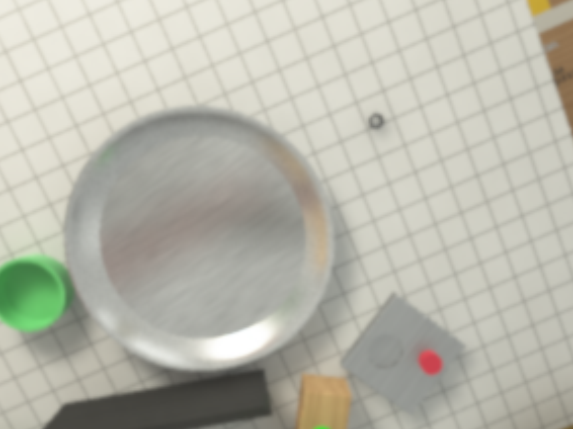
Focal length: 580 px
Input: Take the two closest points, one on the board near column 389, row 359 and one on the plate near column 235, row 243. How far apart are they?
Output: 4.4 cm
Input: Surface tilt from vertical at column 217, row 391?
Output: 0 degrees
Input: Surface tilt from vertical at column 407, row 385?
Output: 90 degrees
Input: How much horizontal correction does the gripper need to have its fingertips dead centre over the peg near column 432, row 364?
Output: 13.1 cm
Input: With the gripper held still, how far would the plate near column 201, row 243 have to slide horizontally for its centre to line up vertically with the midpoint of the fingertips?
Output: 5.6 cm
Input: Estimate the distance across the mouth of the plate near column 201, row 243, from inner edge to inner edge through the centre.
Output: 18.0 cm
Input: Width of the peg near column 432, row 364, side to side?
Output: 1.6 cm
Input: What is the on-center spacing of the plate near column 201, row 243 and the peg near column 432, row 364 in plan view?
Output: 18.6 cm
